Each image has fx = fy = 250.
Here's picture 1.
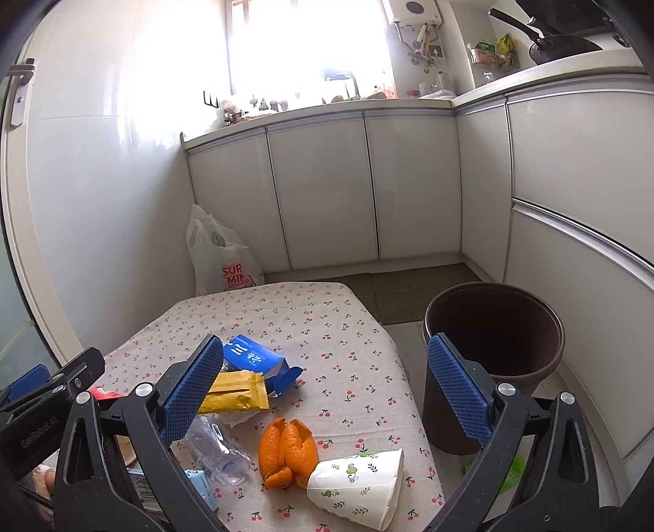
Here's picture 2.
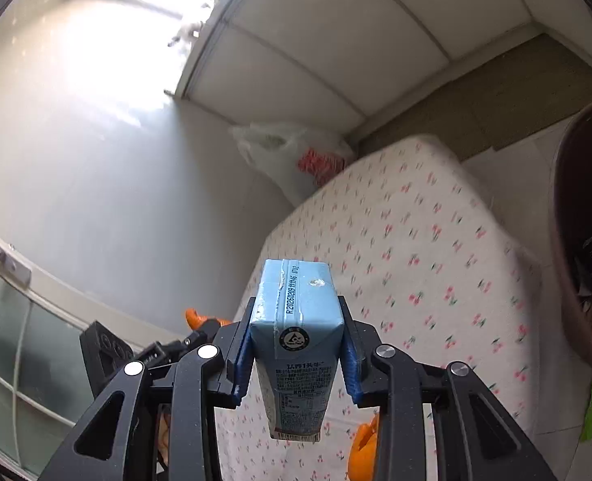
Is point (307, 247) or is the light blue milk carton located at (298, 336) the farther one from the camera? Point (307, 247) lies farther out.
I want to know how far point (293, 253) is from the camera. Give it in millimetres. Roughly 530 mm.
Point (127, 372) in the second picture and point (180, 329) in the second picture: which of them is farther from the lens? Point (180, 329) in the second picture is the farther one.
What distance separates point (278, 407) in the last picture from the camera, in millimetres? Its depth is about 108 mm.
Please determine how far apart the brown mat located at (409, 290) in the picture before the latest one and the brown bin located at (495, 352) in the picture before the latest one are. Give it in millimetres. About 573 mm apart.
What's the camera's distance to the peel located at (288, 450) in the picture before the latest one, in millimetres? 211 mm.
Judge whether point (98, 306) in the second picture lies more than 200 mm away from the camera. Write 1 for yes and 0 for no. 1
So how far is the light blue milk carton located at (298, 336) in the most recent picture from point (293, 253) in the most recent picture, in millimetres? Just about 440 mm.
